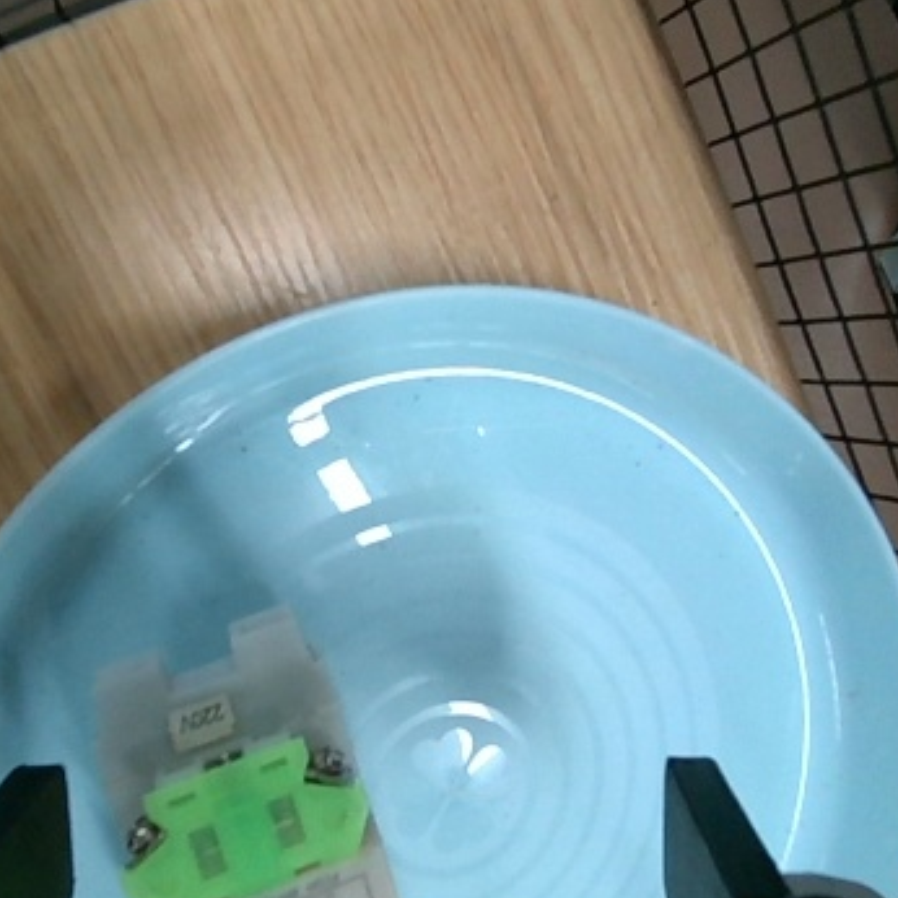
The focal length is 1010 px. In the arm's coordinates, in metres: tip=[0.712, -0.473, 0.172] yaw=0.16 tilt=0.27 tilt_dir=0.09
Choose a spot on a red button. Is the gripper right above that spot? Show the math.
Red button: pixel (253, 834)
Going straight down, the gripper lands at: (373, 783)
Gap right in the image ≈ -0.020 m
Gap up in the image ≈ -0.003 m
Image right, in the arm's axes = (cos(yaw), sin(yaw)) = (cos(0.16), sin(0.16)) = (0.987, 0.159)
Image up, in the arm's axes = (-sin(yaw), cos(yaw)) = (-0.159, 0.987)
Move = gap right · image right + gap up · image up = -0.020 · (0.987, 0.159) + (-0.003) · (-0.159, 0.987) = (-0.019, -0.006) m
New position = tip + move = (0.712, -0.473) + (-0.019, -0.006) = (0.693, -0.479) m
Length of the move = √((-0.019)² + (-0.006)²) = 0.01992 m
Lined up (within 0.02 m)? 0.01992 < 0.02, so yes
